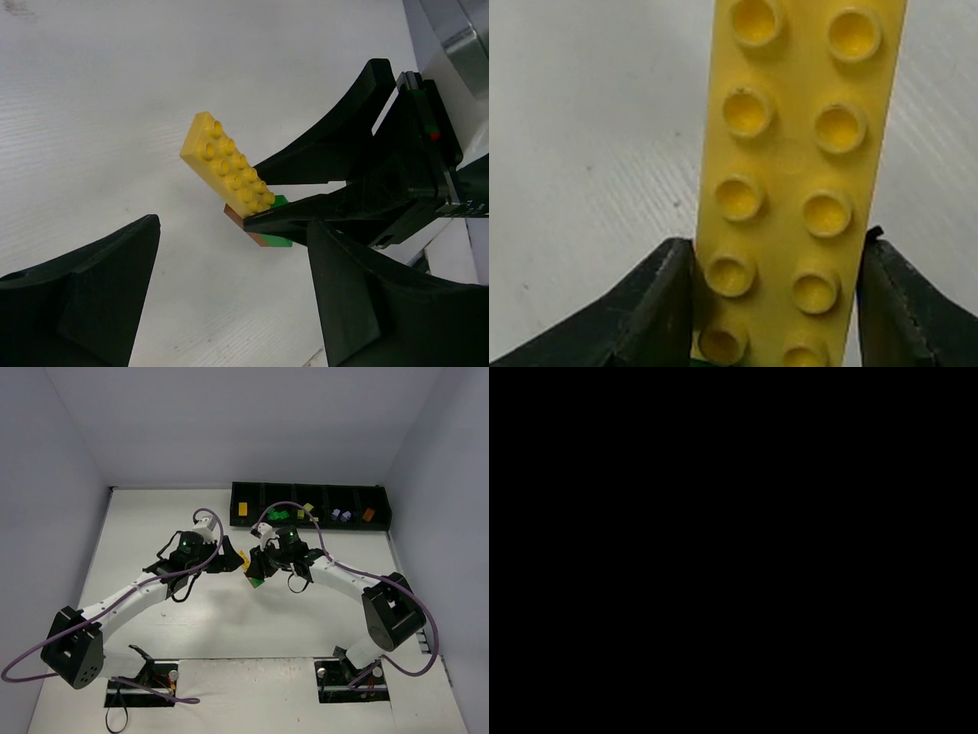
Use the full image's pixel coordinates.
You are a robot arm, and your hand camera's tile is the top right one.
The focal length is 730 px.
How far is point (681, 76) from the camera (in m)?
0.261
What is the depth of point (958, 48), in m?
0.228
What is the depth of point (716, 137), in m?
0.128
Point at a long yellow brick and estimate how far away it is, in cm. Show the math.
Pixel: (800, 118)
Edge pixels: (706, 113), (880, 135)
Apparent span = sqrt((880 - 706)^2 + (135 - 113)^2) = 175 px
True span ≈ 3.0 cm
Distance from the camera = focal length * true span / apparent span = 730 * 3.0 / 175 = 12.5 cm
